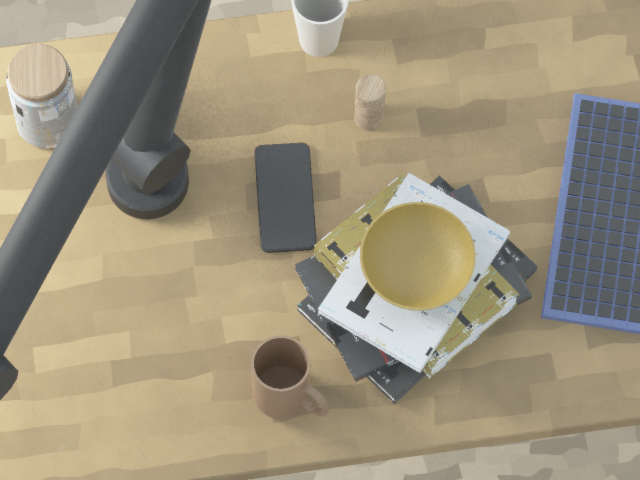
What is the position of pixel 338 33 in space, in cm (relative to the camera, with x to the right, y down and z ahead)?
(2.3, -25.7, 324.9)

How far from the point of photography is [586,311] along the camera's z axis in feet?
10.341

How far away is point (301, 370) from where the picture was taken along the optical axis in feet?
10.225

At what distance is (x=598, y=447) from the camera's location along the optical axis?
399.7 cm

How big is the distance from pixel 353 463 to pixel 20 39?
4.526 ft

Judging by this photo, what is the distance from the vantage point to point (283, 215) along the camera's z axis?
3.204m

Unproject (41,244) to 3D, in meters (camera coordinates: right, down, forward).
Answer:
(-0.297, 0.005, 2.782)

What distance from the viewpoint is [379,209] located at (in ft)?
10.324

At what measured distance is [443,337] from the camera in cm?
308.6

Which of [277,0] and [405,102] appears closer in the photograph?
[405,102]

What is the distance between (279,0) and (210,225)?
3.726 feet

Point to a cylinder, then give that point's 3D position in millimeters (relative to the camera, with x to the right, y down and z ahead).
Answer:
(370,102), at (62, -168, 3177)

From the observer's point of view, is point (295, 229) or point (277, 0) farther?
point (277, 0)

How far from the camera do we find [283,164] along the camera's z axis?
3230mm

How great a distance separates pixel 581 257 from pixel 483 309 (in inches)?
6.26

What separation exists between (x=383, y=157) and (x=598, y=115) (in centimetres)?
27.4

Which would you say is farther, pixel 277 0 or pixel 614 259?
pixel 277 0

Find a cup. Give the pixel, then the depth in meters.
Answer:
(319, 24), 3.186 meters

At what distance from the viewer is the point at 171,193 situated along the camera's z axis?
10.449 feet
